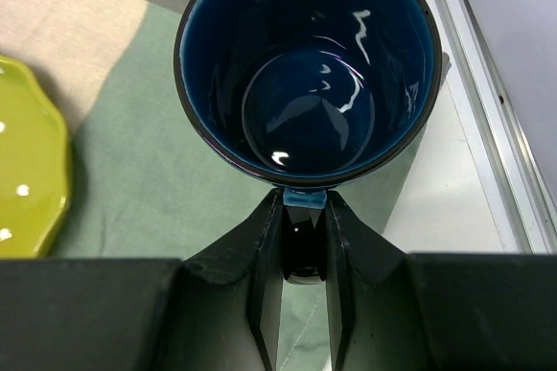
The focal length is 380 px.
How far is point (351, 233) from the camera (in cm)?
9.5
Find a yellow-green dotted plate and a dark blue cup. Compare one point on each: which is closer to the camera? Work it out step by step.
Yellow-green dotted plate: at (34, 152), depth: about 24.4 cm
Dark blue cup: at (308, 49), depth: about 16.4 cm
Compare the depths: 16.4 < 24.4
Answer: dark blue cup
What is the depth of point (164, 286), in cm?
3.5
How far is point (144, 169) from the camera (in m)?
0.247
